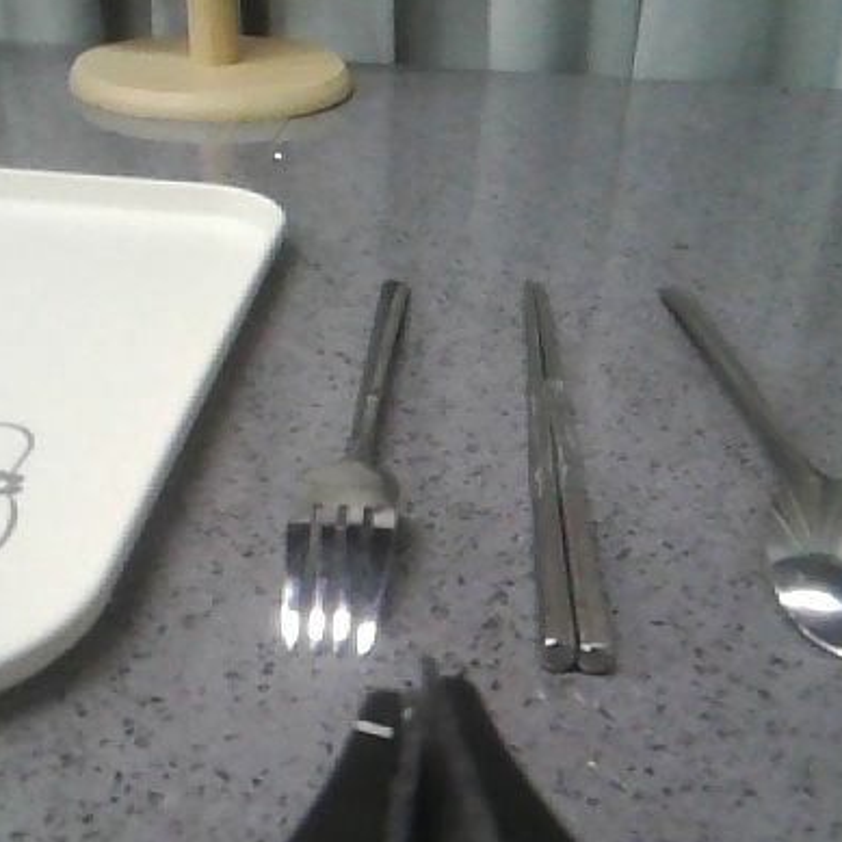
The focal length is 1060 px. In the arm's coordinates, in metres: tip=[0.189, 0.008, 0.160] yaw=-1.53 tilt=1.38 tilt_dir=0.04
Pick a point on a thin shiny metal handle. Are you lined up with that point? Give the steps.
Thin shiny metal handle: pixel (390, 319)
Spot straight below the gripper: below the image
Error right in the image ≈ -0.010 m
Error up in the image ≈ 0.229 m
Image right, in the arm's axes = (cos(yaw), sin(yaw)) = (cos(-1.53), sin(-1.53)) = (0.041, -0.999)
Image up, in the arm's axes = (-sin(yaw), cos(yaw)) = (0.999, 0.041)
Move = error right × image right + error up × image up = -0.010 × (0.041, -0.999) + 0.229 × (0.999, 0.041) = (0.228, 0.019) m
Target = tip + move = (0.189, 0.008) + (0.228, 0.019) = (0.417, 0.027) m
Length of the move = √(0.228² + 0.019²) = 0.229 m
Lined up (within 0.02 m)? 0.229 ≥ 0.02, so no
